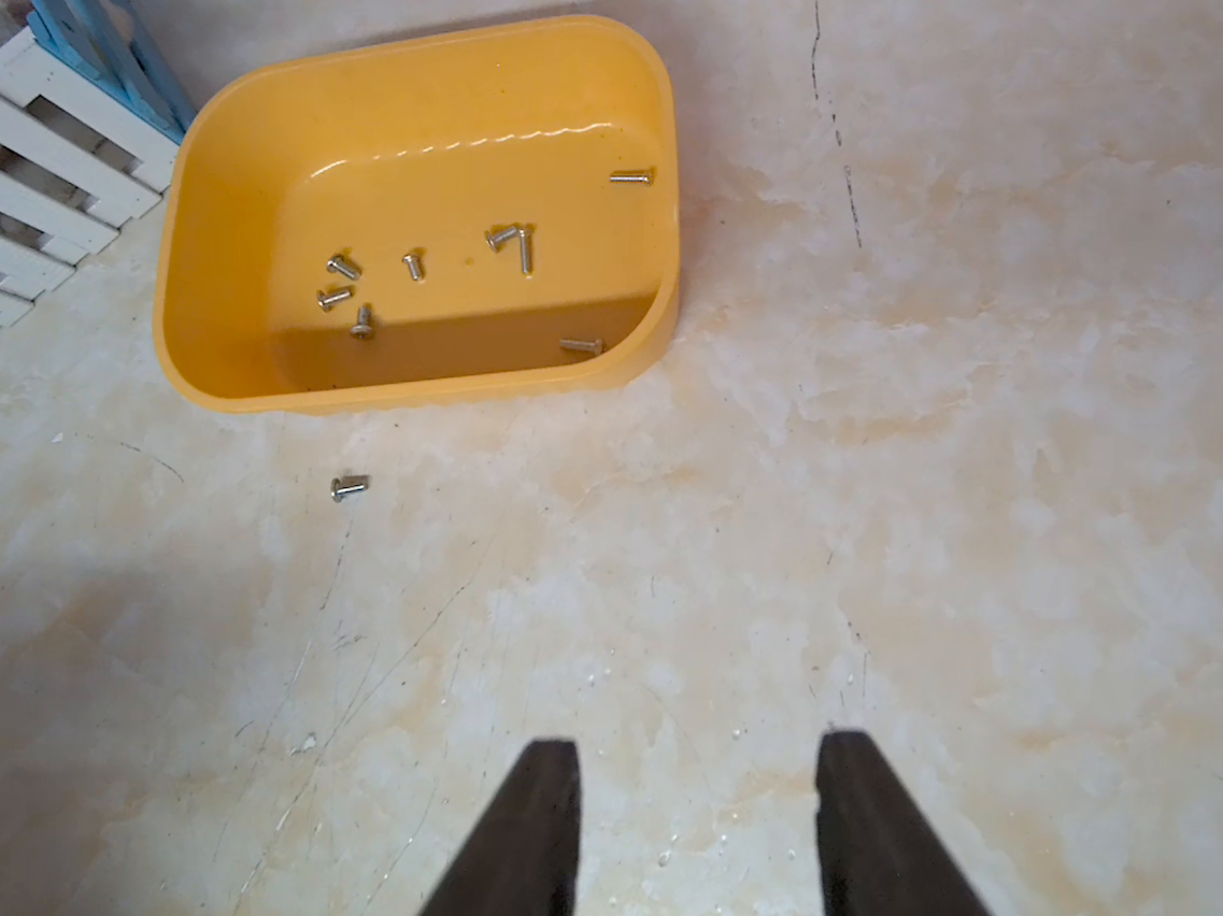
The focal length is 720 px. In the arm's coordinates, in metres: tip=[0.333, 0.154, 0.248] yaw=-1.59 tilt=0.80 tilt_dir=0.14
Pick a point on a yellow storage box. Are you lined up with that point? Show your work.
Yellow storage box: pixel (431, 49)
Going straight down, the gripper lands at: (773, 690)
Gap right in the image ≈ -0.151 m
Gap up in the image ≈ 0.268 m
Image right, in the arm's axes = (cos(yaw), sin(yaw)) = (cos(-1.59), sin(-1.59)) = (-0.019, -1.000)
Image up, in the arm's axes = (-sin(yaw), cos(yaw)) = (1.000, -0.019)
Move = gap right * image right + gap up * image up = -0.151 * (-0.019, -1.000) + 0.268 * (1.000, -0.019) = (0.271, 0.146) m
Target = tip + move = (0.333, 0.154) + (0.271, 0.146) = (0.604, 0.300) m
Distance to move = sqrt(0.271^2 + 0.146^2) = 0.308 m
Lined up (within 0.02 m)? 0.308 >= 0.02, so no
